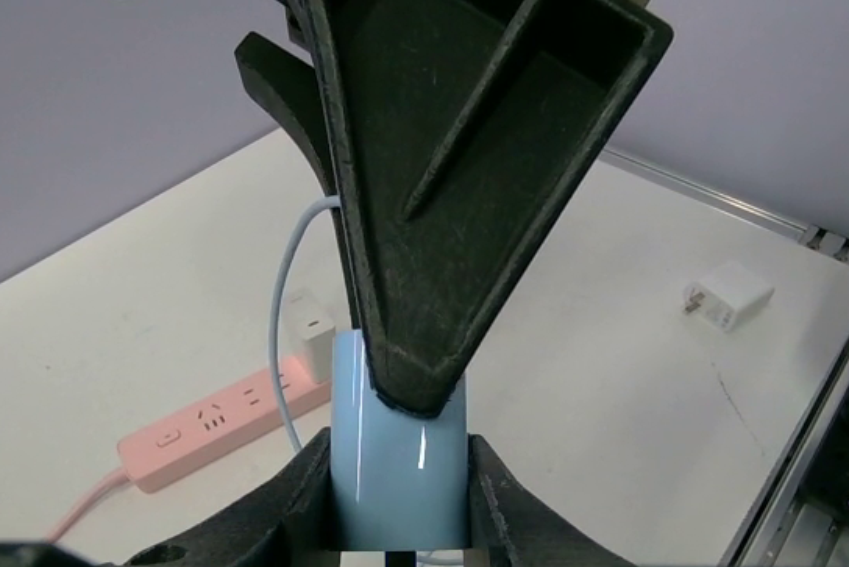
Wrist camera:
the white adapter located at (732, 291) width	0.06 m
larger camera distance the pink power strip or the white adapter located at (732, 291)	The white adapter
